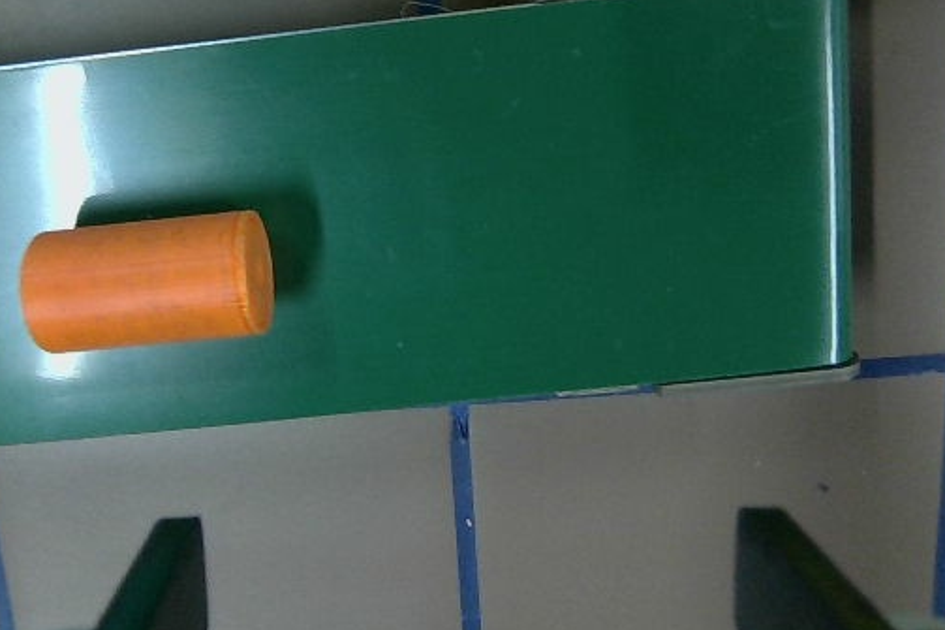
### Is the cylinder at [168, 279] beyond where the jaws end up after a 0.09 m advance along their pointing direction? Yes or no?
Yes.

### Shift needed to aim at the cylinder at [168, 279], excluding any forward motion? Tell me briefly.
Move 0.094 m to the left and 0.024 m up.

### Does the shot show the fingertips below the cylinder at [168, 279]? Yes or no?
Yes.

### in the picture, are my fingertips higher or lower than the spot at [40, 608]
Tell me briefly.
In the picture, the fingertips appear higher than the spot at [40, 608].

